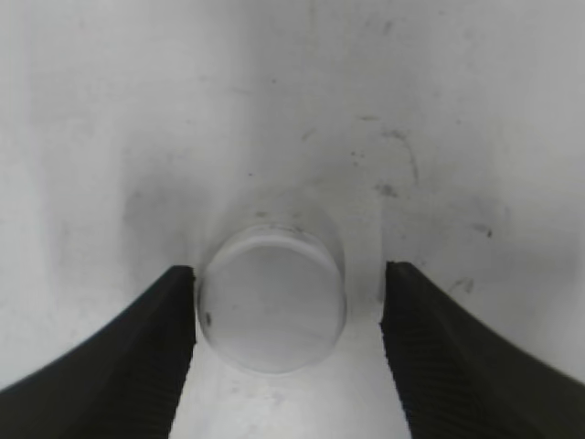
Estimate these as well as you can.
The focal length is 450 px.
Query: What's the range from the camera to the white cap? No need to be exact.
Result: 4 in
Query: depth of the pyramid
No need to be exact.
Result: pyramid not visible
